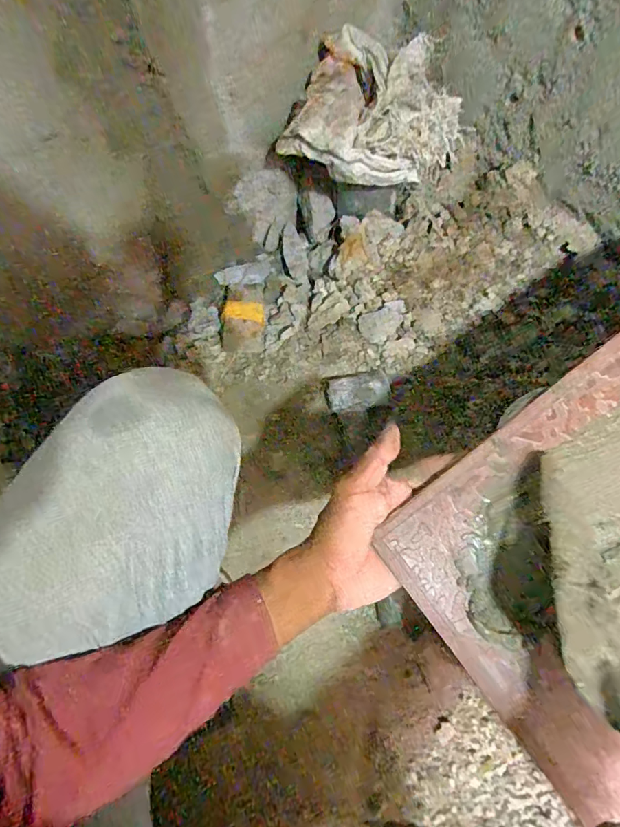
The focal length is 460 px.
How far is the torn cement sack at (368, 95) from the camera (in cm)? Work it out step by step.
Endpoints: (276, 140), (458, 139)
Real span ≈ 21.6 cm
Span in pixels = sqrt((458 - 276)^2 + (140 - 139)^2) = 182 px
Depth = focal length * real span / span in pixels = 460 * 21.6 / 182 = 54.6 cm
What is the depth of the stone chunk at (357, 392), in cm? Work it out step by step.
Endpoints: (326, 399), (390, 386)
Real span ≈ 8.7 cm
Span in pixels = sqrt((390 - 326)^2 + (399 - 386)^2) = 65 px
Depth = focal length * real span / span in pixels = 460 * 8.7 / 65 = 61.6 cm
